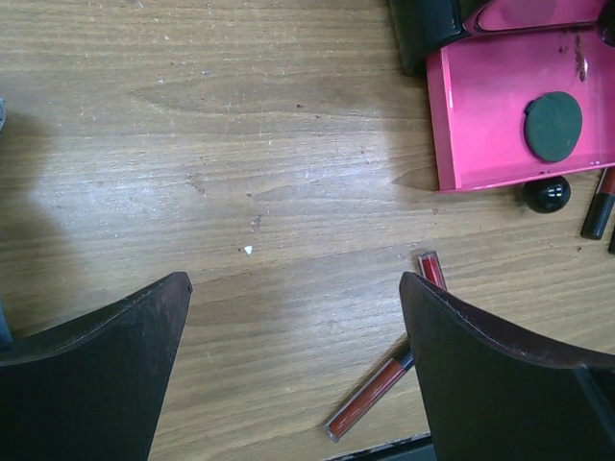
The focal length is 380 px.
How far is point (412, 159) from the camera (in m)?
0.272
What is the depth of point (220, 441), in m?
0.233
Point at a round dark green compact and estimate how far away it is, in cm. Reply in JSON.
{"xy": [553, 117], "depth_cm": 28.3}
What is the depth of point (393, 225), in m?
0.267
